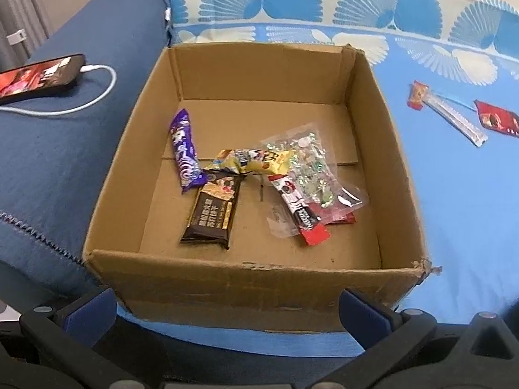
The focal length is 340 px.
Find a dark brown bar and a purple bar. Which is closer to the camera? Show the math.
Dark brown bar: pixel (211, 214), depth ≈ 37.7 cm
Purple bar: pixel (186, 150), depth ≈ 43.4 cm
Compare the depths: 37.7 < 43.4
Closer to the camera: dark brown bar
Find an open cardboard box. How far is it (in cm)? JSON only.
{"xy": [248, 285], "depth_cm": 26.7}
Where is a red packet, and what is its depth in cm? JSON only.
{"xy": [500, 120], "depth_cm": 50.0}
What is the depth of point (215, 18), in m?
0.684
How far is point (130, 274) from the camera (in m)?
0.275
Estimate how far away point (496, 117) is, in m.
0.505
